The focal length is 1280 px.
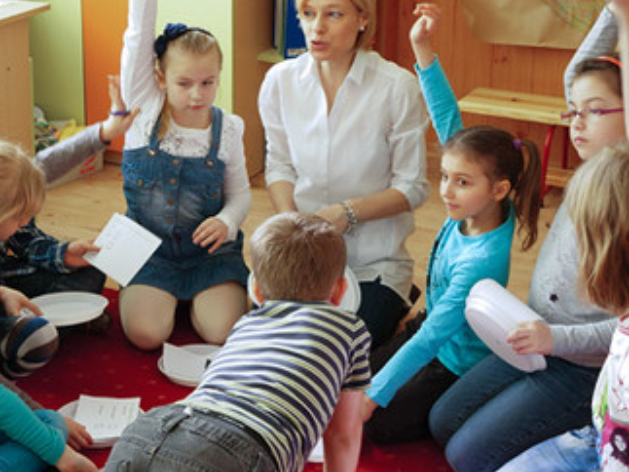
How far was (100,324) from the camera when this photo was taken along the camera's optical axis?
3395 millimetres

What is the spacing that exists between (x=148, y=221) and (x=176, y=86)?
0.37 meters

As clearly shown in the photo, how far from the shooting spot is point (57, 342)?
3.15m

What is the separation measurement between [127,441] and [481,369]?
1.09 m

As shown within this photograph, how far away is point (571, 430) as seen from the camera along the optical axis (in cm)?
271

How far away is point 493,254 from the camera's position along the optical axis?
9.03 ft

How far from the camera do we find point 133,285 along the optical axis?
3.34 meters

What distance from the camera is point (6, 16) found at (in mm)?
3849

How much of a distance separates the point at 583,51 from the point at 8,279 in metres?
1.57

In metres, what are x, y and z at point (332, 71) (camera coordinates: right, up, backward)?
(0.04, 0.42, -3.26)

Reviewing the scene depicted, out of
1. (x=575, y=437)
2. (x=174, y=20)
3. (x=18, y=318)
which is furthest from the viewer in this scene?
(x=174, y=20)

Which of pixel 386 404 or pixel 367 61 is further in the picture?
pixel 367 61

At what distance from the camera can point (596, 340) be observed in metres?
2.57

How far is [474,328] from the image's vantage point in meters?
2.65

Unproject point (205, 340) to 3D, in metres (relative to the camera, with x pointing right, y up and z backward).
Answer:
(-0.28, -0.27, -3.32)

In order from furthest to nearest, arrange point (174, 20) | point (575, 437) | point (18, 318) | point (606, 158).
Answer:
point (174, 20) → point (18, 318) → point (575, 437) → point (606, 158)

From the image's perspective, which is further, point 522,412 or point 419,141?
point 419,141

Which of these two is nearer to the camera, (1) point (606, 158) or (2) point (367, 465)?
(1) point (606, 158)

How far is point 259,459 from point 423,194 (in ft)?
4.61

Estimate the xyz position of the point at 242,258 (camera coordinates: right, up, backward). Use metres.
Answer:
(-0.19, -0.06, -3.42)

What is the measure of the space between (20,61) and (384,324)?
1564 millimetres

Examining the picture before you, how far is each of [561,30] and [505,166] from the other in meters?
1.96

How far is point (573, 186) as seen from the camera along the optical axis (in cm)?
173
